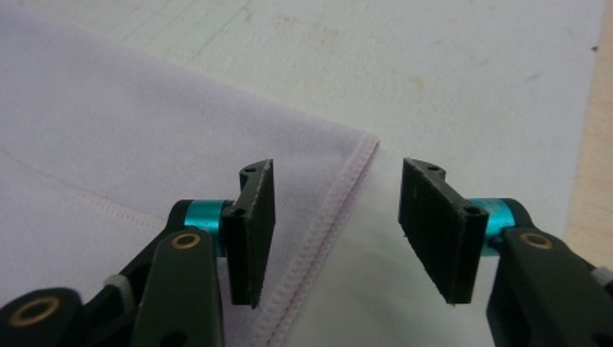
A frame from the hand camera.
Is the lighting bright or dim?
Fairly dim and soft
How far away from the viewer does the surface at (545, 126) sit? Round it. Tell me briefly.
I'd estimate 14 centimeters.
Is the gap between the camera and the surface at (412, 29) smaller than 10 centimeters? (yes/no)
No.
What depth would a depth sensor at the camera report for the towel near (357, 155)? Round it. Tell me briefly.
That's 13 centimeters.
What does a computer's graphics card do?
It processes and renders images so they can be shown on a display.
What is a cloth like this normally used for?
Wiping or drying things
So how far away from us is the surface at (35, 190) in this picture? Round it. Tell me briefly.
It's roughly 15 centimeters from the lens.
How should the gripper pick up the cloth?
Pinch it gently near the hemmed edge and lift slowly so it doesn't slip or drag.
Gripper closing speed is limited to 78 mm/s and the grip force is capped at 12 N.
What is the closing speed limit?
78 mm/s
